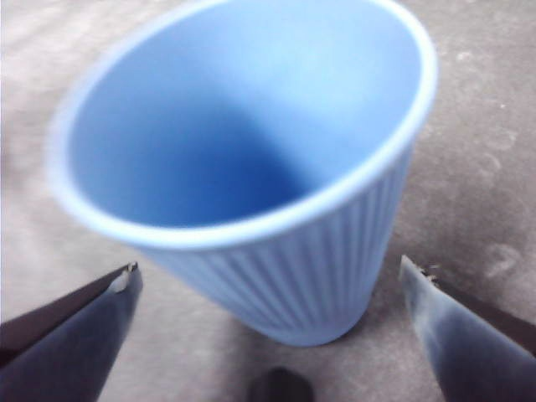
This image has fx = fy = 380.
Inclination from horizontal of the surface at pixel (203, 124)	82 deg
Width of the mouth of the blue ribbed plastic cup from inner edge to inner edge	7.4 cm
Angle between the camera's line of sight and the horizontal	52 deg
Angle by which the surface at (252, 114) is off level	83 deg
